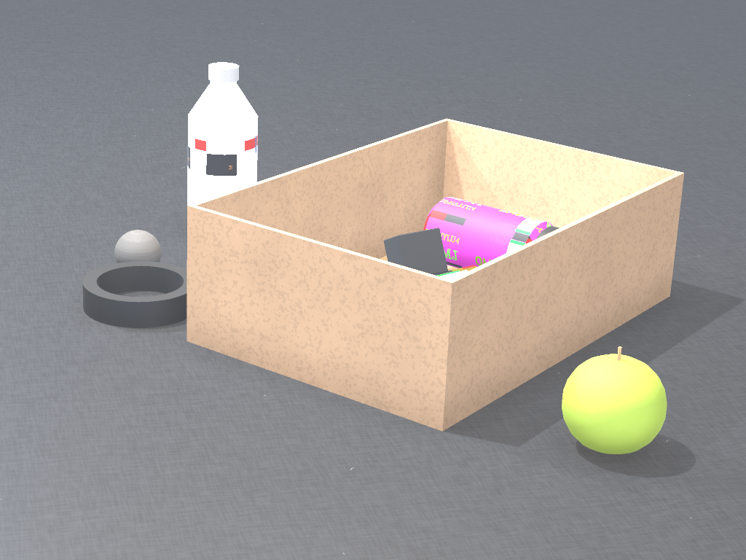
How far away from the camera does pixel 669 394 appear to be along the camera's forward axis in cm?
132.8

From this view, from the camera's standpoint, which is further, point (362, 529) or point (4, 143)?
point (4, 143)

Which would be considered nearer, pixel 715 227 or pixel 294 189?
pixel 294 189

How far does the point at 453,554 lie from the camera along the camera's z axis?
3.527ft

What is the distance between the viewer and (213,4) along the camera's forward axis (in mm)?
2700

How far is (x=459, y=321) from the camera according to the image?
1.226 m

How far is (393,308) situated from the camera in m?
1.243

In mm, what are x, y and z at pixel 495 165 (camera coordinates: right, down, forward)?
(120, -112, 1608)

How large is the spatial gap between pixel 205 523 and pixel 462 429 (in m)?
0.240

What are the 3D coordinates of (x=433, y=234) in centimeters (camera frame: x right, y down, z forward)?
(5.3, -4.0, 143.3)

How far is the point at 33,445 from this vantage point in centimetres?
119.5

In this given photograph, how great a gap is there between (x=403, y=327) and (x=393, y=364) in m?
0.034

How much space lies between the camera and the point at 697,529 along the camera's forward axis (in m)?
1.120

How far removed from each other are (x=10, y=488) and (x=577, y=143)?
1058mm

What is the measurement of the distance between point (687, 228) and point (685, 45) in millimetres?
910

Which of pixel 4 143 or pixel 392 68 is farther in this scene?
pixel 392 68

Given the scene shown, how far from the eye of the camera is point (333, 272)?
4.164 feet
